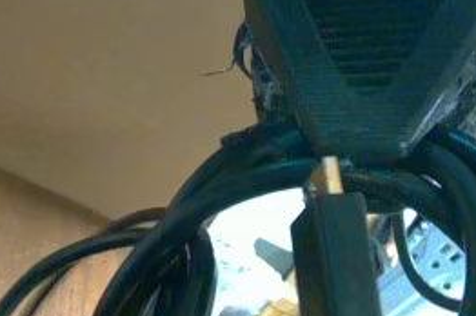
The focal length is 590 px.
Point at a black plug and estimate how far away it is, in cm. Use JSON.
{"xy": [337, 276], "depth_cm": 9.0}
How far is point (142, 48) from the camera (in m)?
0.881
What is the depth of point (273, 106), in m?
0.139
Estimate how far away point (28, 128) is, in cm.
92.5
